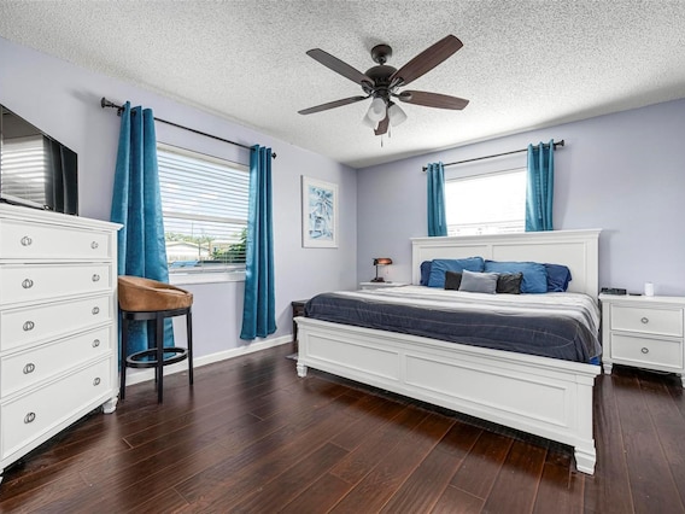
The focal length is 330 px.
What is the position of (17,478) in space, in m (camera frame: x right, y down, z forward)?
(-1.59, 1.09, 1.63)

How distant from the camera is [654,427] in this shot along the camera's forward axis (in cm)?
202

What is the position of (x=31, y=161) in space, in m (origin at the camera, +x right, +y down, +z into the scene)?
(-1.89, -0.58, 2.02)

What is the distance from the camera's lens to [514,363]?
1901 millimetres

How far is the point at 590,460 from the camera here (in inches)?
63.4

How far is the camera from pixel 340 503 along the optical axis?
1.44 m

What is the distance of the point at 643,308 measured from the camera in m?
2.85

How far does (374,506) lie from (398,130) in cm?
363

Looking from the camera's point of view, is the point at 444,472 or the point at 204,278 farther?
the point at 204,278

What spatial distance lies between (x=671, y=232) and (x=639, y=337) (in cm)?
110

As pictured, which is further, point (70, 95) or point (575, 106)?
point (575, 106)

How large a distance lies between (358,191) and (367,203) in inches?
11.4

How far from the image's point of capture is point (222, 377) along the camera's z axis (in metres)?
3.05

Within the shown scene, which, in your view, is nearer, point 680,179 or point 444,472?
point 444,472

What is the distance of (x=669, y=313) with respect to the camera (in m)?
2.74

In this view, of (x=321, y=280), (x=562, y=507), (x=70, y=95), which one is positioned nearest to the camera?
(x=562, y=507)

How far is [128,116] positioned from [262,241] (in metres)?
1.68

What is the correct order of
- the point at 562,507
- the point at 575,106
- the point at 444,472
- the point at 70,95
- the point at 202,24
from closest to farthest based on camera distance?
the point at 562,507, the point at 444,472, the point at 202,24, the point at 70,95, the point at 575,106

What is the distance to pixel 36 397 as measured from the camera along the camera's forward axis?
1.75 metres

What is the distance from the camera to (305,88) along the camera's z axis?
292 cm

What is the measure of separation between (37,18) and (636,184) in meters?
5.10

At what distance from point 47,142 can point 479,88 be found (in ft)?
10.9

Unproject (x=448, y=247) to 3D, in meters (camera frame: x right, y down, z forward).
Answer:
(1.42, -0.12, 4.32)
